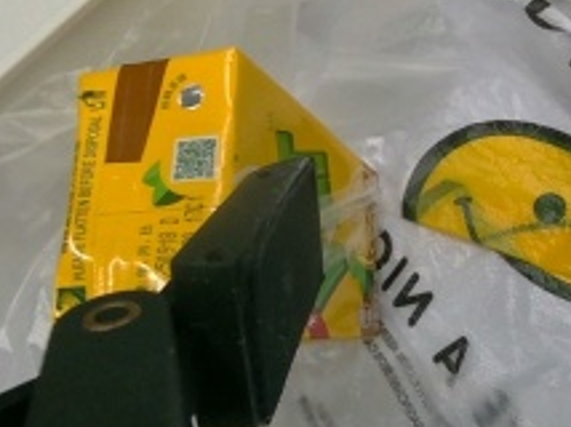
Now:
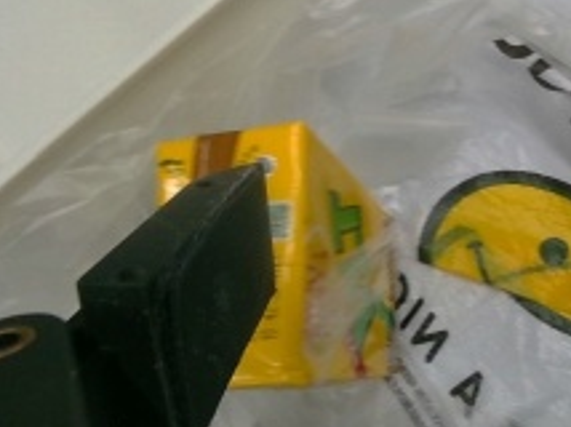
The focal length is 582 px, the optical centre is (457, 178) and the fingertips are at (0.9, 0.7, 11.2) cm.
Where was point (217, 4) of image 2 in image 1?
out of view
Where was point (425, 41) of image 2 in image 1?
out of view
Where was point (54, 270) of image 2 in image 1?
[5, 221]
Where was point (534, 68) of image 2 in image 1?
[531, 6]
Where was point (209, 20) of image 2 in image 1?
out of view
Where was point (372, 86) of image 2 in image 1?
[349, 26]
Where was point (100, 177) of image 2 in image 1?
[49, 121]
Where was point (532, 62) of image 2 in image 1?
[529, 0]
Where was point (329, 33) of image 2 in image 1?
out of view
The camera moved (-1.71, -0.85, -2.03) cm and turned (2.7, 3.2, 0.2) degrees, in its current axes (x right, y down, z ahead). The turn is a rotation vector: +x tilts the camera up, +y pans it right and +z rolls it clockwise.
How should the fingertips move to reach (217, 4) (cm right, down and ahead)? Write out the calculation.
Same point in image 1: out of view, so can't triangulate
Depth: about 19.5 cm
Right of the camera = (x - centre x) * depth / focal length = (217 - 457) * 19.5 / 582 = -8.0 cm
Down from the camera = (y - centre y) * depth / focal length = (4 - 178) * 19.5 / 582 = -5.8 cm
Offset = (right, down, depth) - fingertips = (-8.0, -5.8, 19.5) - (0.9, 0.7, 11.2) = (-8.9, -6.5, 8.3) cm
Would closing now pinch that exact spot? no
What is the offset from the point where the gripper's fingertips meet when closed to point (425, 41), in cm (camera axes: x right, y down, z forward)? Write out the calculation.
Same point in image 1: out of view, so can't triangulate
Depth: about 19.2 cm
Right of the camera = (x - centre x) * depth / focal length = (425 - 457) * 19.2 / 582 = -1.1 cm
Down from the camera = (y - centre y) * depth / focal length = (41 - 178) * 19.2 / 582 = -4.5 cm
Offset = (right, down, depth) - fingertips = (-1.1, -4.5, 19.2) - (0.9, 0.7, 11.2) = (-2.0, -5.2, 8.0) cm
Would closing now pinch that exact spot? no
